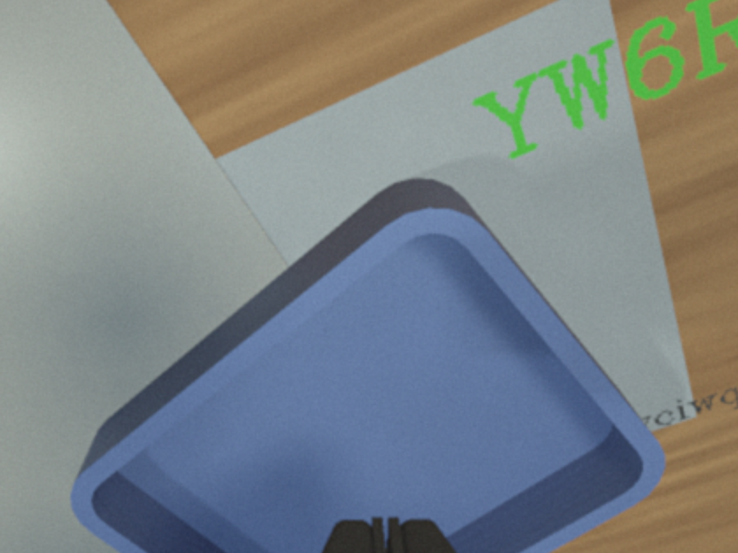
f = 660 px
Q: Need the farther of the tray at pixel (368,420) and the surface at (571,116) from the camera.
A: tray at pixel (368,420)
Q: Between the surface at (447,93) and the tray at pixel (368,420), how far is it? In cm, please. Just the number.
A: 8.6
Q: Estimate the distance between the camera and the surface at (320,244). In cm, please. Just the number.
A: 15.7
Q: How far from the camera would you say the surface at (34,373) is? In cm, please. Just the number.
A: 16.8
